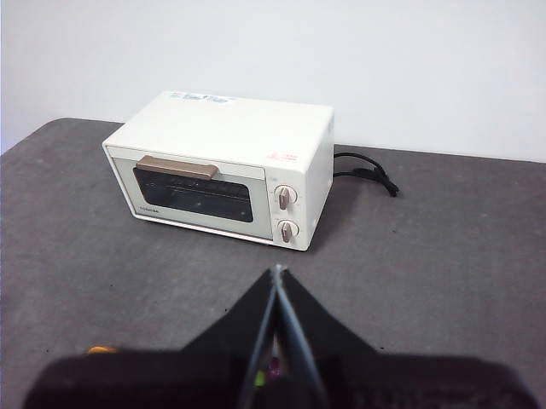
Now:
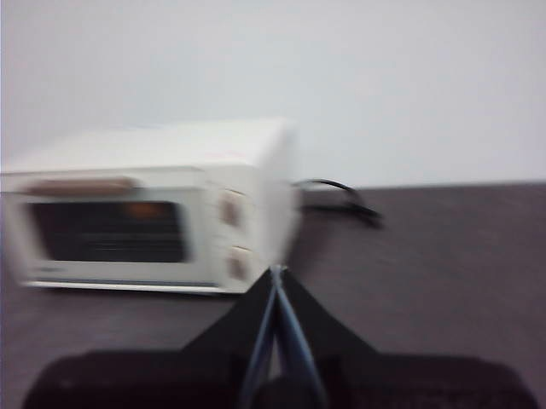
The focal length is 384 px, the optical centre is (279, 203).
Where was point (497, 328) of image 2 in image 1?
[462, 295]
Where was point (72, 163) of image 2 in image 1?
[171, 146]
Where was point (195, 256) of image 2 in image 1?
[257, 220]
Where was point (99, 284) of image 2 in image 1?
[185, 225]
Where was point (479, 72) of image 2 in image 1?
[516, 62]
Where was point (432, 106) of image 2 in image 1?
[467, 87]
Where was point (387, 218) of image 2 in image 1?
[405, 186]
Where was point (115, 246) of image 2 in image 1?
[199, 204]
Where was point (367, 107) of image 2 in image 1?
[407, 81]
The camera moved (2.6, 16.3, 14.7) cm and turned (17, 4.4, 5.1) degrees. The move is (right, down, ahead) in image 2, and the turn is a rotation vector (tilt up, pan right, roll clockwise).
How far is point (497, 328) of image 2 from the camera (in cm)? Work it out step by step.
Same point in image 1: (462, 295)
Lens distortion: small
Without the rotation = (462, 295) rotated by (-17, -4.4, -5.1) degrees = (459, 405)
Disparity in y = 405 - 328 = 77 px
Pixels from centre = 405 - 203 = 202 px
Depth = (focal length · move down - pixels from centre · move ahead) / disparity = (384 · 16.3 - 202 · 14.7) / 77 = (6259.2 - 2969.4) / 77 = 3289.8 / 77 = 42.7 cm
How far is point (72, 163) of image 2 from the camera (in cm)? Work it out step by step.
Same point in image 1: (171, 146)
Lens distortion: small
Without the rotation = (171, 146) rotated by (-17, -4.4, -5.1) degrees = (138, 272)
Disparity in y = 272 - 163 = 109 px
Pixels from centre = 272 - 203 = 69 px
Depth = (focal length · move down - pixels from centre · move ahead) / disparity = (384 · 16.3 - 69 · 14.7) / 109 = (6259.2 - 1014.3) / 109 = 5244.9 / 109 = 48.1 cm
